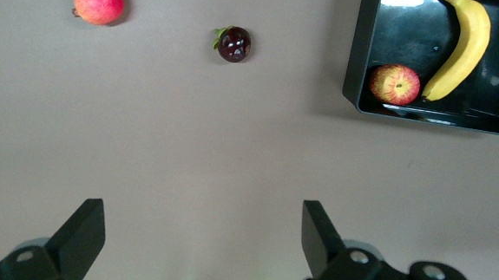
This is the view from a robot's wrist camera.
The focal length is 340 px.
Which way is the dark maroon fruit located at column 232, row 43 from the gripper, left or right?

right

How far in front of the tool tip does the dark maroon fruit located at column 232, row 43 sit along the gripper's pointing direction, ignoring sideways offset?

approx. 41.0 centimeters

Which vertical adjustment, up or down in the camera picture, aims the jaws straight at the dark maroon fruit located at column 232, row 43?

up

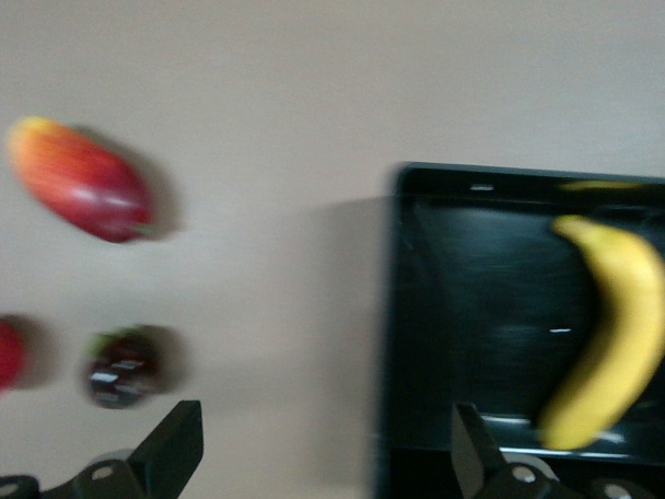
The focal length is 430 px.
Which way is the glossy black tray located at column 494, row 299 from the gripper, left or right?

right

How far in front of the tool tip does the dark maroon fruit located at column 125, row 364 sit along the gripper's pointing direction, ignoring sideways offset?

approx. 16.0 centimeters

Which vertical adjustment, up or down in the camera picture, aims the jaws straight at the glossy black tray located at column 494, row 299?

up

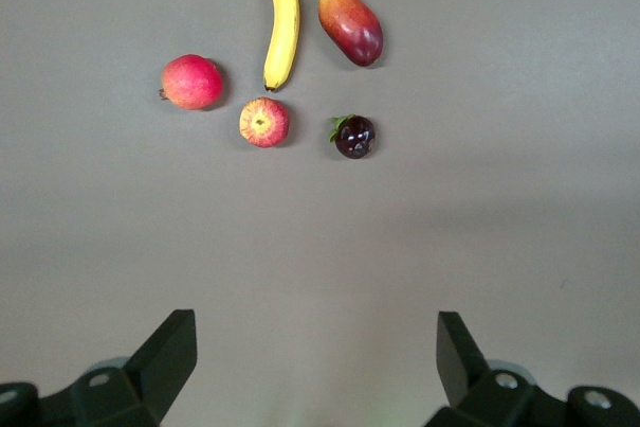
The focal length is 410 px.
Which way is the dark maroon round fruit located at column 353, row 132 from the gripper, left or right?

right

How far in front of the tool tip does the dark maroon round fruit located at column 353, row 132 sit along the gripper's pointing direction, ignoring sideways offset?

approx. 41.5 centimeters

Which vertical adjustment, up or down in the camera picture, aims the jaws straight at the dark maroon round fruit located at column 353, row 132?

up

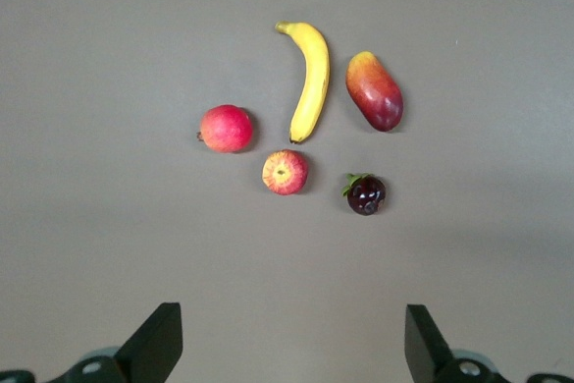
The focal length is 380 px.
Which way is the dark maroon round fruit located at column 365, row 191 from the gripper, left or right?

right

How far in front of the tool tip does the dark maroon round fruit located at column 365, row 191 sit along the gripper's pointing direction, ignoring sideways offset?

approx. 40.6 centimeters

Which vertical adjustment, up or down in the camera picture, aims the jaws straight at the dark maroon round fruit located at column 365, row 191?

up

